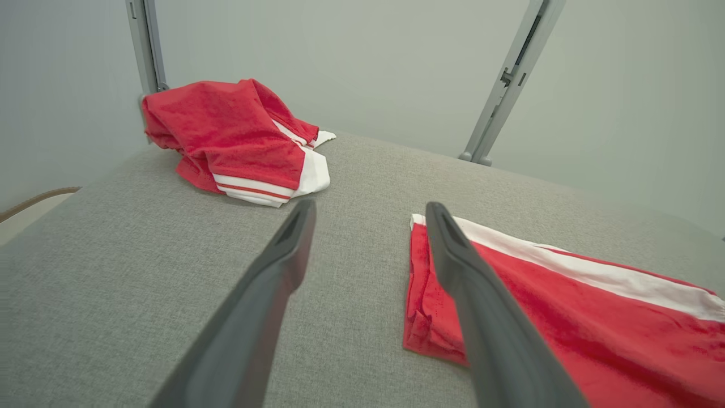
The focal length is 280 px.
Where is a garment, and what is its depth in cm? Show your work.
Pixel: (227, 123)
Edge pixels: (223, 193), (251, 79)
Size in pixels = sqrt((251 - 223)^2 + (193 - 79)^2) = 117 px
Real size: about 12.2 cm
Depth = focal length * real size / size in pixels = 280 * 12.2 / 117 = 29.2 cm
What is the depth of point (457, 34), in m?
0.70
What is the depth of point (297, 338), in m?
0.20
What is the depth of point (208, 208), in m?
0.28
